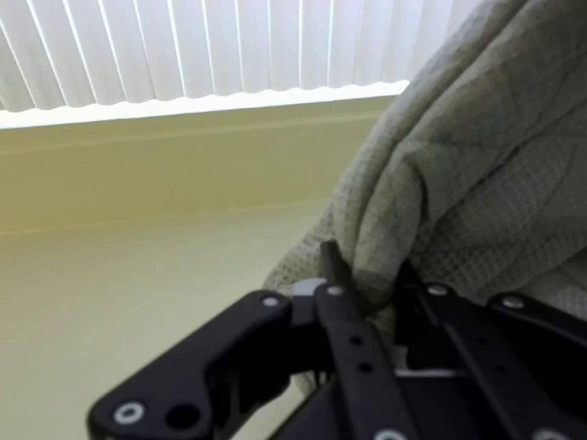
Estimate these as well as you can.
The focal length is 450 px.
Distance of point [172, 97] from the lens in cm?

approximately 32.4 centimeters

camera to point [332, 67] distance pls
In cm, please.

approximately 33.0 centimeters

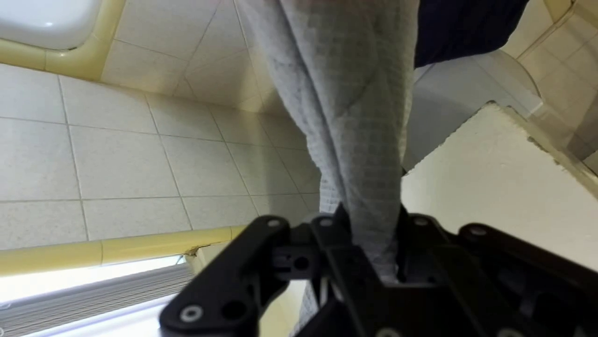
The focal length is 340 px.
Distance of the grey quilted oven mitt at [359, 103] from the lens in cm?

approximately 11.5 centimeters

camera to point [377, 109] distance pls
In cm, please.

approximately 11.5 centimeters

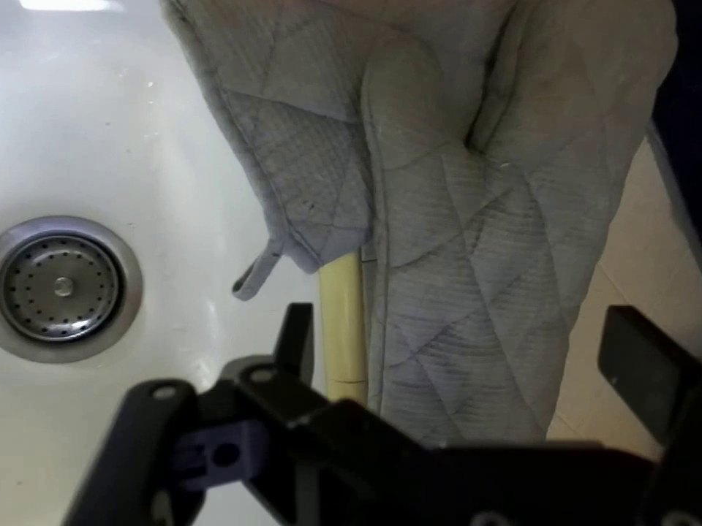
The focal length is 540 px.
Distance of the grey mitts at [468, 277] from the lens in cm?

approximately 27.1 centimeters

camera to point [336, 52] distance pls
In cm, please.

approximately 24.6 centimeters

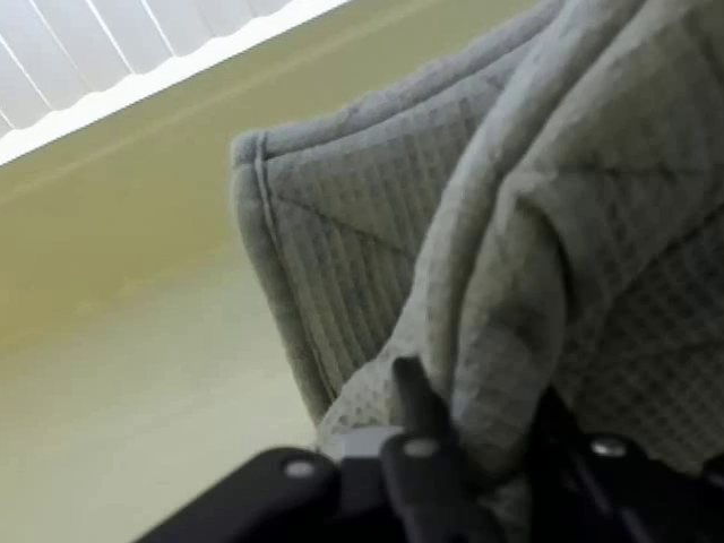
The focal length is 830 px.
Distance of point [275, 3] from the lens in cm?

approximately 37.8 centimeters

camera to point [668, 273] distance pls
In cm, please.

approximately 15.6 centimeters

